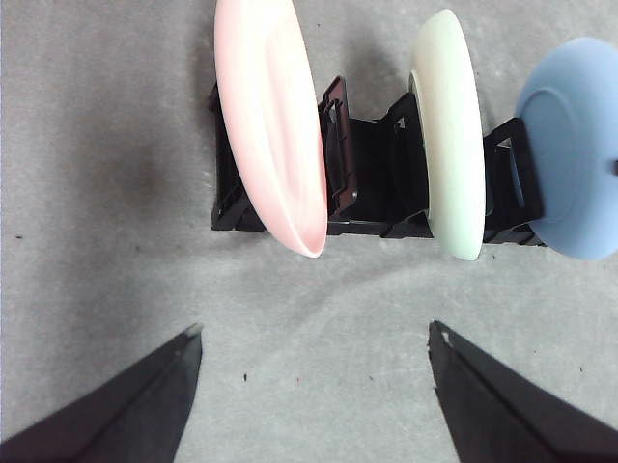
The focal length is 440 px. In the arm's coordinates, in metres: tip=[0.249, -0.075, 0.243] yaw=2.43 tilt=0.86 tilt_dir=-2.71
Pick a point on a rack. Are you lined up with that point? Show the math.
Rack: at (367, 183)
Spot straight below the gripper: (184, 387)
Offset right in the picture ~ 0.142 m
Offset up in the picture ~ 0.181 m
Picture right, in the arm's axes = (cos(yaw), sin(yaw)) = (cos(2.43), sin(2.43)) = (-0.757, 0.653)
Picture up, in the arm's axes = (-sin(yaw), cos(yaw)) = (-0.653, -0.757)
Move = offset right * picture right + offset up * picture up = 0.142 * (-0.757, 0.653) + 0.181 * (-0.653, -0.757) = (-0.226, -0.044) m
New position = tip + move = (0.249, -0.075) + (-0.226, -0.044) = (0.023, -0.119) m
Length of the move = sqrt((-0.226)**2 + (-0.044)**2) = 0.230 m
Lined up (within 0.02 m)? 0.230 >= 0.02, so no
